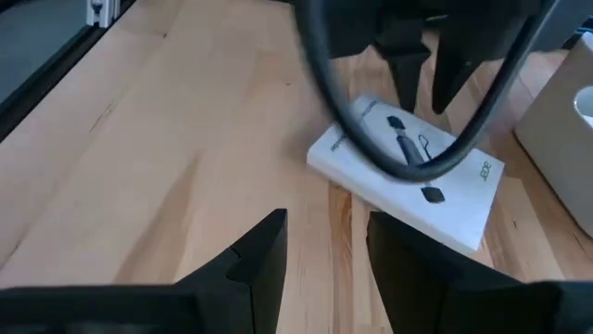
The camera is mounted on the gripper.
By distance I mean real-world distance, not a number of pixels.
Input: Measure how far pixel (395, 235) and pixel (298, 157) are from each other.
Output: 13.6 cm.
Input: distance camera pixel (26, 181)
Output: 17.4 cm.
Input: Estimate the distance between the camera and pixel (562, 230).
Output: 19.7 cm.
